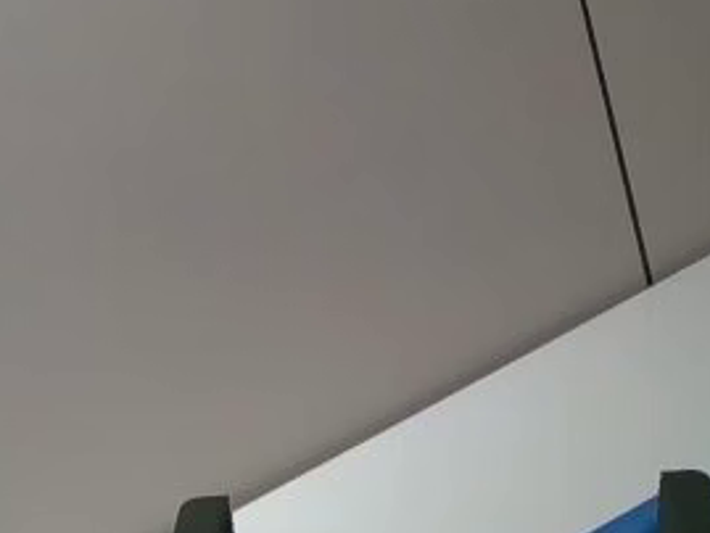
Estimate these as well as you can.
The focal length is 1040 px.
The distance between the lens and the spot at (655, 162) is 61.8 centimeters.
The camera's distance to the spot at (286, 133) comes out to 51.1 centimeters.
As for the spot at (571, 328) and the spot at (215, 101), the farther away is the spot at (571, 328).
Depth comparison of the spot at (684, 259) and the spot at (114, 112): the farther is the spot at (684, 259).
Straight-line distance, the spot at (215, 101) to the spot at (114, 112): 4.8 centimeters.
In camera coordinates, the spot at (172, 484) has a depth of 52.6 centimeters.
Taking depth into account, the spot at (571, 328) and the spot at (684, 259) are 9.2 centimeters apart.
